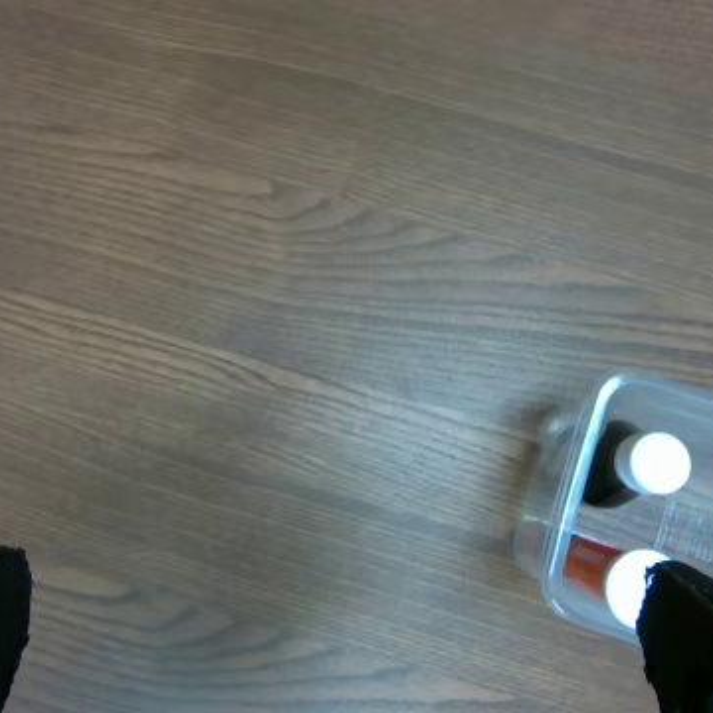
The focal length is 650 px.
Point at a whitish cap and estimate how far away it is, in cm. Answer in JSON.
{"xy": [654, 458], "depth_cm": 31.5}
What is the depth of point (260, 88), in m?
0.459
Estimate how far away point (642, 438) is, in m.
0.315
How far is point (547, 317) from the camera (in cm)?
44.0
